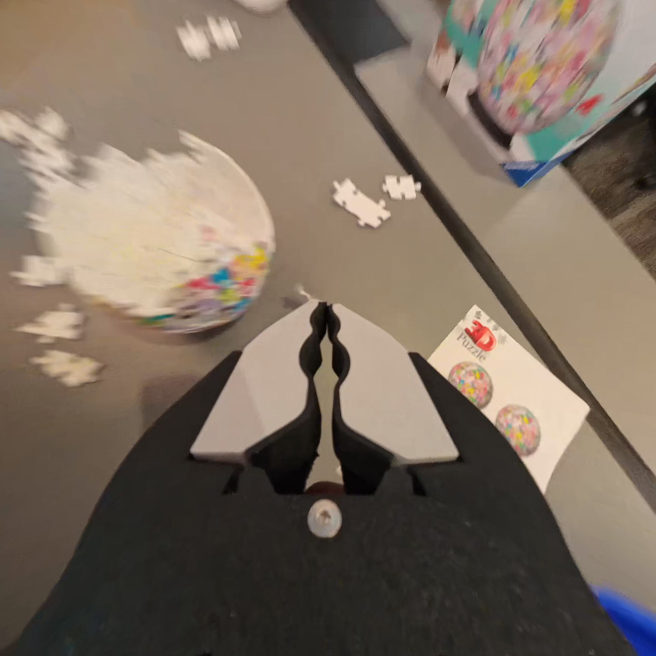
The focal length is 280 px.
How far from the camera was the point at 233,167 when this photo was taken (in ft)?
0.595

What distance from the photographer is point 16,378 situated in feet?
0.733

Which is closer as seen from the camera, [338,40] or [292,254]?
[292,254]

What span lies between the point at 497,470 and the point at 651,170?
6.614 feet

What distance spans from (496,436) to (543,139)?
0.345 m

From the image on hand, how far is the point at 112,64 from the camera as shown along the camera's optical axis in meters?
0.295

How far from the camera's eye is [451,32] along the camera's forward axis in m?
0.296

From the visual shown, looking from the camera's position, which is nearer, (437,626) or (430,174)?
(437,626)

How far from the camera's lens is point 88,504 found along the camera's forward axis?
0.210 m

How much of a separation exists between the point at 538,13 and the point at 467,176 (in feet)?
0.410

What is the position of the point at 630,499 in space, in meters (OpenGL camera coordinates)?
(0.279, -0.158, -0.254)

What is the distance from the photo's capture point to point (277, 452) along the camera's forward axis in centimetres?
6.6

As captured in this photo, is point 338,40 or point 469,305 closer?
point 469,305

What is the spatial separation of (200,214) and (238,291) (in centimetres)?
7.5

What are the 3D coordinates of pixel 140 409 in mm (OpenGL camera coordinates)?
(-156, -68, -229)

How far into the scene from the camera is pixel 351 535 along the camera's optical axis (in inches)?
1.85

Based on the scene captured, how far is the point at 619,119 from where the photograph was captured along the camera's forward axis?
1296 mm
